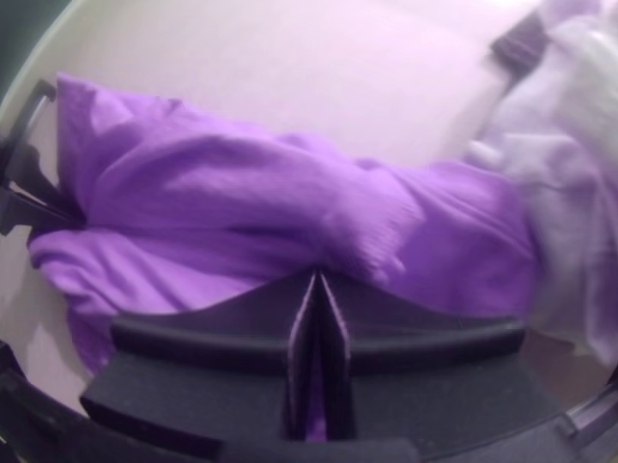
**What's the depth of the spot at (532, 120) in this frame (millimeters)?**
Approx. 102 millimeters

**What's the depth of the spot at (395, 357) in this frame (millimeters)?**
Approx. 38 millimeters

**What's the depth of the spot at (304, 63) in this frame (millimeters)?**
Approx. 178 millimeters

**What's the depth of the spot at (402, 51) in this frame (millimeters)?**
Approx. 162 millimeters

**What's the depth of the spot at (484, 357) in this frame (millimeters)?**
Approx. 38 millimeters

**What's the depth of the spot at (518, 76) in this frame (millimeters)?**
Approx. 135 millimeters

